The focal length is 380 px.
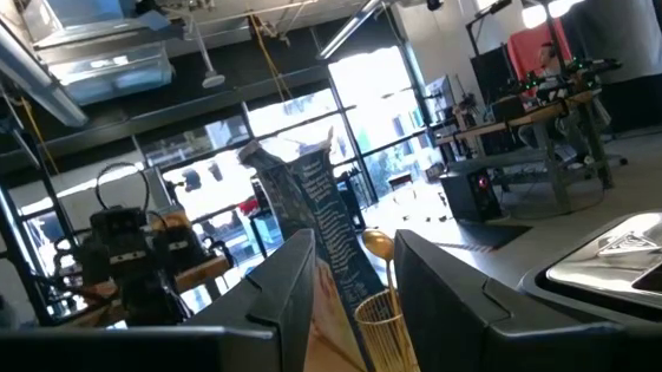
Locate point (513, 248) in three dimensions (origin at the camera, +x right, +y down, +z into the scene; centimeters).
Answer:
(125.2, 42.8, 262.8)

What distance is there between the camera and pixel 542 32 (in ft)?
9.774

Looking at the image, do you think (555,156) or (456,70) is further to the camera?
(456,70)

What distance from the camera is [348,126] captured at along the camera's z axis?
15.720 feet

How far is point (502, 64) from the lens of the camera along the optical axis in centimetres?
328.7

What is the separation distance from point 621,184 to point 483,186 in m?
1.022

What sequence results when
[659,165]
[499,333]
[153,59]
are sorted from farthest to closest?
[153,59] → [659,165] → [499,333]

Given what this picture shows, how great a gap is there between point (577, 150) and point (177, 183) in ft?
12.430

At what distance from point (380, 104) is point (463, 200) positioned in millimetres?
1856

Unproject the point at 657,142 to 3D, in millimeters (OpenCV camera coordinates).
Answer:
(3150, -421, 3689)

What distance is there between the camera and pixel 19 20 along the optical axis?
299.7cm

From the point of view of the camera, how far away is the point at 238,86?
453.6 centimetres

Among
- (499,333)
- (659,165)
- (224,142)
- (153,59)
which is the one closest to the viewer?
(499,333)

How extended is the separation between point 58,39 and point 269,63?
7.138 ft

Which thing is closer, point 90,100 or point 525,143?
point 525,143

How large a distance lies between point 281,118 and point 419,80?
5.916 ft

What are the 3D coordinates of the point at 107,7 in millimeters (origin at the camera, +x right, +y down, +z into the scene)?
(-1692, -1352, 2877)

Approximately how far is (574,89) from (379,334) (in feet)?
10.350

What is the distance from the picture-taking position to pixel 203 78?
4.423m

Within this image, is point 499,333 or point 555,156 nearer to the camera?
point 499,333

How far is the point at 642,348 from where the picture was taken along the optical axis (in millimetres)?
36

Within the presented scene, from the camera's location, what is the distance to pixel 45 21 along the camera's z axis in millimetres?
3006

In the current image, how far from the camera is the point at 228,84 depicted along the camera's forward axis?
14.786 ft
